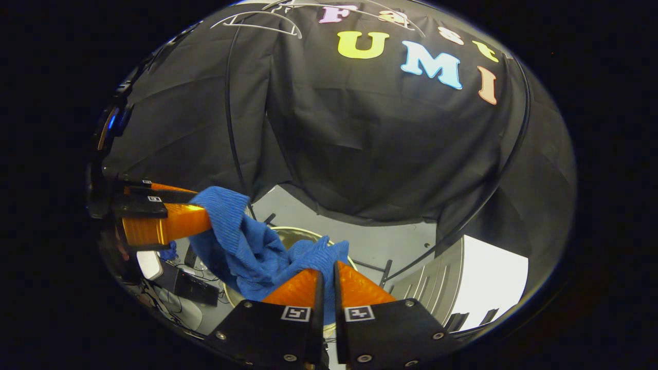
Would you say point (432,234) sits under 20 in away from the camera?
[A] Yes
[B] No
[B]
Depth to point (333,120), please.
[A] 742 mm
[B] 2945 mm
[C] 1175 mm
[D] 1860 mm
[A]
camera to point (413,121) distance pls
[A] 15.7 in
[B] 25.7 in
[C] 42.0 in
[B]
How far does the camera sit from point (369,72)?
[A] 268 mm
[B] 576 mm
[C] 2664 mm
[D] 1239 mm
[B]
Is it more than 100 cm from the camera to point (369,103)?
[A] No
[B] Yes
[A]
